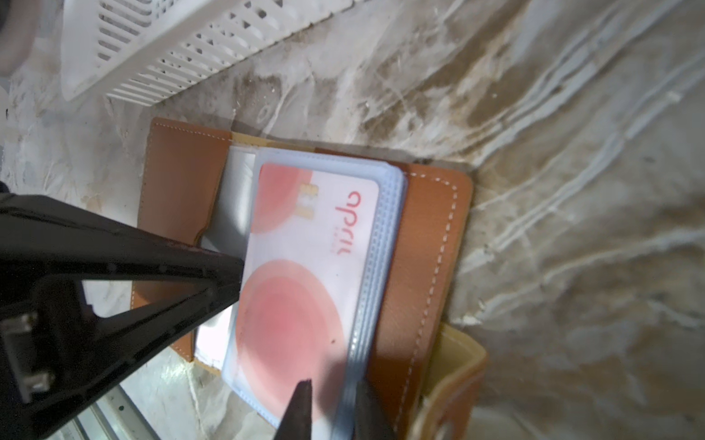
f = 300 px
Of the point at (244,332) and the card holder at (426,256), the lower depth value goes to the card holder at (426,256).
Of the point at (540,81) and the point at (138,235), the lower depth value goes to the point at (540,81).
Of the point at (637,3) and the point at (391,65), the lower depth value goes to the point at (637,3).
